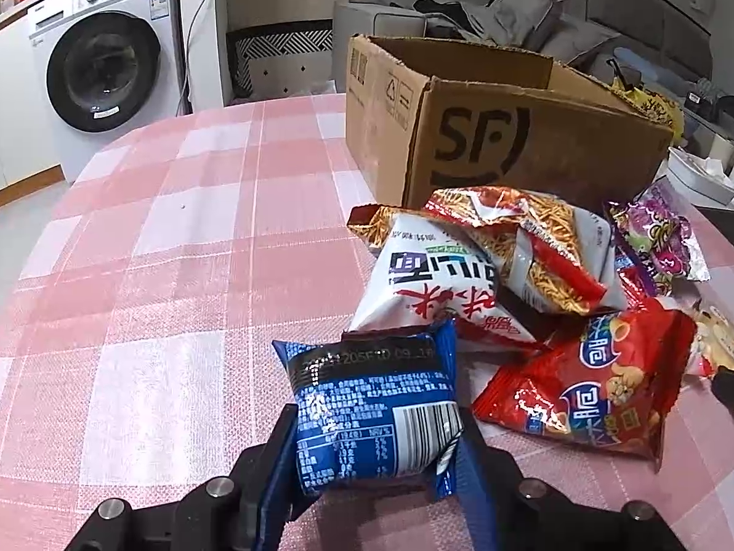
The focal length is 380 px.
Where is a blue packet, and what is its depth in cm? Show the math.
Position in the image: (379, 413)
Opposite edges: (297, 427), (457, 407)
Span in the image = √((457 − 297)² + (427 − 407)²) = 161 px
Actual span ≈ 5.1 cm
Depth = focal length × actual span / span in the image = 380 × 5.1 / 161 = 12.0 cm
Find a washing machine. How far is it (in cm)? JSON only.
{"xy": [95, 82], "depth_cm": 109.2}
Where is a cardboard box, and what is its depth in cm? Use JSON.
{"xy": [436, 112], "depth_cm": 18.3}
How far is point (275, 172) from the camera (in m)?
0.324
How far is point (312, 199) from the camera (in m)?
0.294
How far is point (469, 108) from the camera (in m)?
0.186
